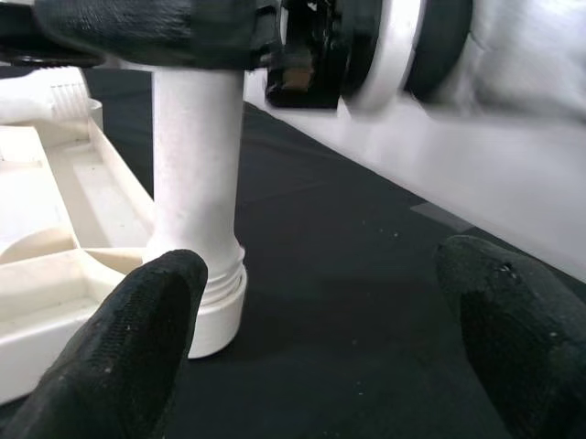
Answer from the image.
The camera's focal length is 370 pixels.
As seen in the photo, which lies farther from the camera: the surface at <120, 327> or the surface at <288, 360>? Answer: The surface at <288, 360>.
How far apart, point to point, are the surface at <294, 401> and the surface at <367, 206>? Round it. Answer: About 24 cm.
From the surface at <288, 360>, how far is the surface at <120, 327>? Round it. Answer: About 16 cm.
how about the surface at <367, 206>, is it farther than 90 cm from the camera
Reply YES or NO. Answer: NO.
